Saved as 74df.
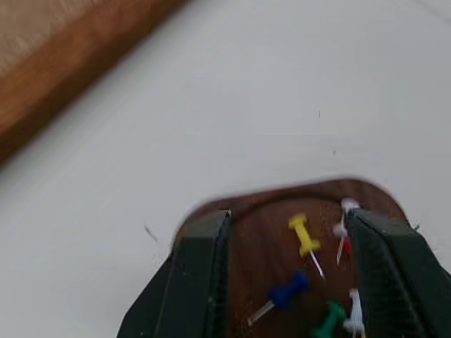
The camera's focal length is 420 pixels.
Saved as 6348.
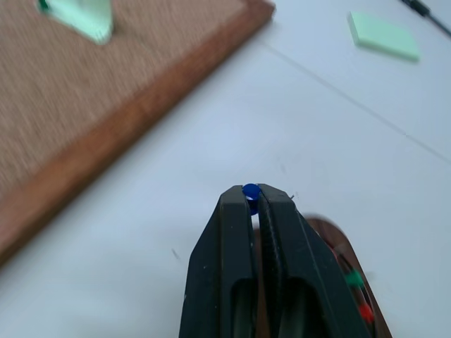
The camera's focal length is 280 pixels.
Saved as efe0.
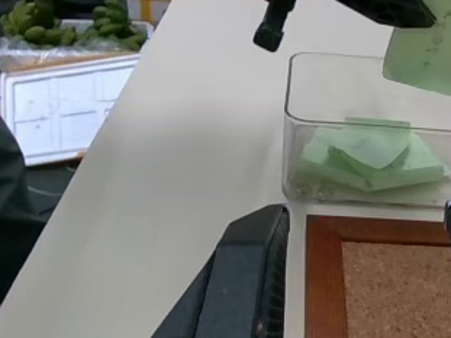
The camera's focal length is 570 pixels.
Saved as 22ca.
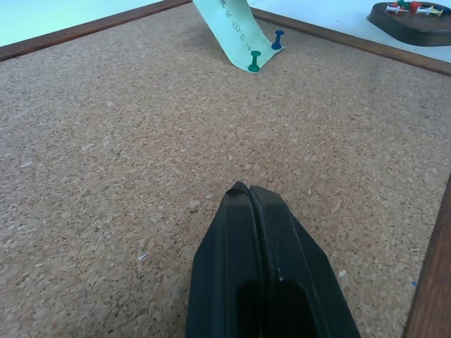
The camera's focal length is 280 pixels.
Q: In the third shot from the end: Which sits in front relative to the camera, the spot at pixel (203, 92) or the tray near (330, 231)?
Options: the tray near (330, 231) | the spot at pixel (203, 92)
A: the tray near (330, 231)
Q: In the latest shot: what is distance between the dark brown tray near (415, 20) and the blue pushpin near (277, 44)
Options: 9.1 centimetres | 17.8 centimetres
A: 17.8 centimetres
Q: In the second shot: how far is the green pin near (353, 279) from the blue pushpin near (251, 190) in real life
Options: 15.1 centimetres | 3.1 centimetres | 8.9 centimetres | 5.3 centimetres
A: 8.9 centimetres
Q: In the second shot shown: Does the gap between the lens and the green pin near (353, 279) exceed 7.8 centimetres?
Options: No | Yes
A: Yes
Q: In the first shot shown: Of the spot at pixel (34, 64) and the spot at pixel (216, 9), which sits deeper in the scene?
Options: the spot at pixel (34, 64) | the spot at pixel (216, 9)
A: the spot at pixel (216, 9)
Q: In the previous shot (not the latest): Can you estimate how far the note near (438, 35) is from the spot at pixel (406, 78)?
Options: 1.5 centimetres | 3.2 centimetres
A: 3.2 centimetres
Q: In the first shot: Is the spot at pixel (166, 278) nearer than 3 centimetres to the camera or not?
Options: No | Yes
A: No
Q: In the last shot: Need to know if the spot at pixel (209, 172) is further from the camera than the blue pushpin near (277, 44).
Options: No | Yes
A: No
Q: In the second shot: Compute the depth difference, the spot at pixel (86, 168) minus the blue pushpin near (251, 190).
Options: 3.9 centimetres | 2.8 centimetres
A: 3.9 centimetres
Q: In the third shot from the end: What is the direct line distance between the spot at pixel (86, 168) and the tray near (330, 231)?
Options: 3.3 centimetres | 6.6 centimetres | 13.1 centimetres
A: 13.1 centimetres
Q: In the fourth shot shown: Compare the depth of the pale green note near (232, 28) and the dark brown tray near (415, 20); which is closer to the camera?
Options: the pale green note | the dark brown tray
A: the pale green note
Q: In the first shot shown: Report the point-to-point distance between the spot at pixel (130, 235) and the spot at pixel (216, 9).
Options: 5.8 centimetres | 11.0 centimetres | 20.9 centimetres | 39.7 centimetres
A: 11.0 centimetres
